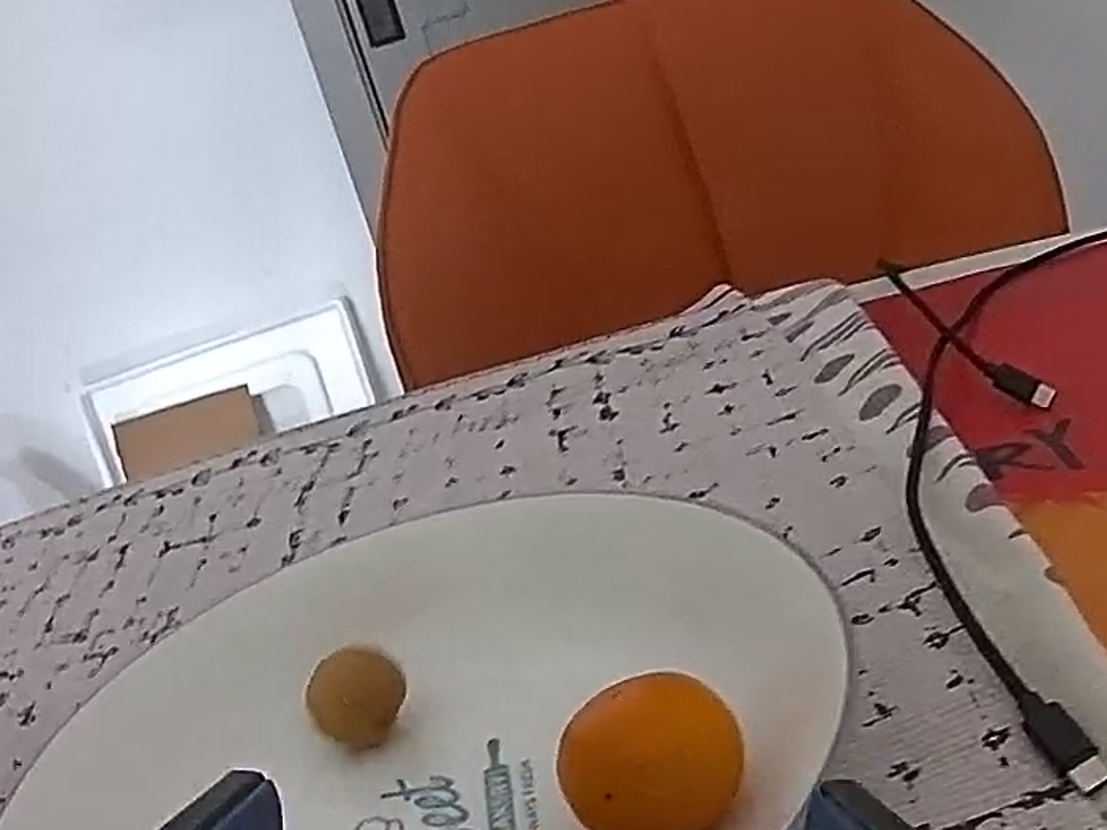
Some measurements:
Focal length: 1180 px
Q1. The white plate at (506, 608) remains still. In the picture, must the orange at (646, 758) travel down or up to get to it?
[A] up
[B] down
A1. [A]

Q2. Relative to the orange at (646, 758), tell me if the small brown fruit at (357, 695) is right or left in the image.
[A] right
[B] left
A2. [B]

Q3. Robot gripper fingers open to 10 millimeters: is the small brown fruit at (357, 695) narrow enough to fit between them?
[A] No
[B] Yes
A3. [A]

